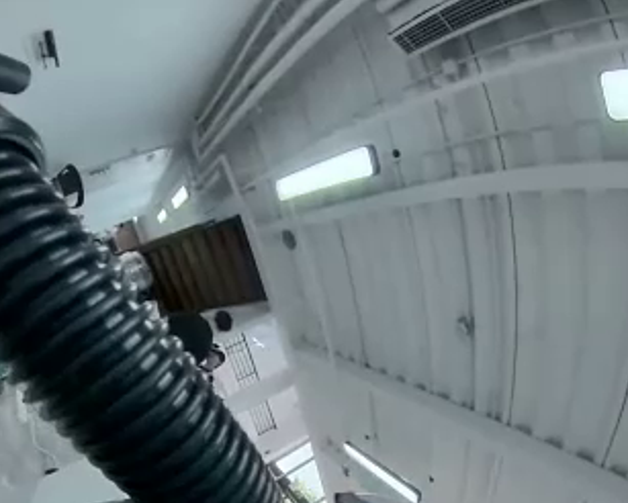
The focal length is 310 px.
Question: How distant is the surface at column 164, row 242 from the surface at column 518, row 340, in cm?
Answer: 476.0 cm

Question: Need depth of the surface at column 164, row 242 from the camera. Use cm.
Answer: 473.6 cm

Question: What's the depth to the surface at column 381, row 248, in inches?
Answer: 103.3 in

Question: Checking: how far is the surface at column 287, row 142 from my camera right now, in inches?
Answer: 124.8 in

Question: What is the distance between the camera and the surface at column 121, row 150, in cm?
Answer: 365.6 cm

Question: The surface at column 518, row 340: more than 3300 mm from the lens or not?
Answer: no

